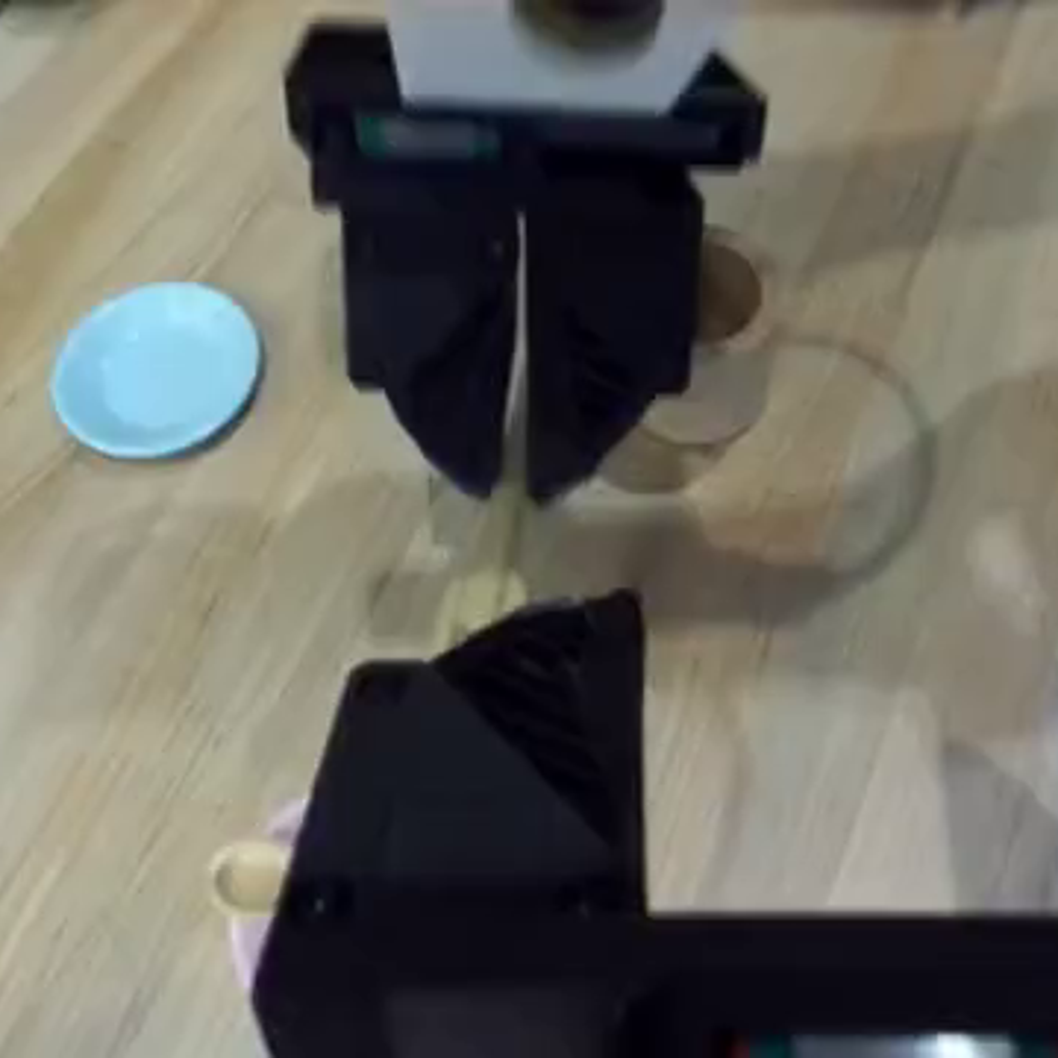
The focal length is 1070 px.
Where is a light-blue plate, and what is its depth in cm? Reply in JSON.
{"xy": [163, 354], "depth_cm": 42.5}
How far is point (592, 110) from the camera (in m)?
0.218
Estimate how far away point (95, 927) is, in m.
0.339
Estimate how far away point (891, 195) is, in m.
0.457
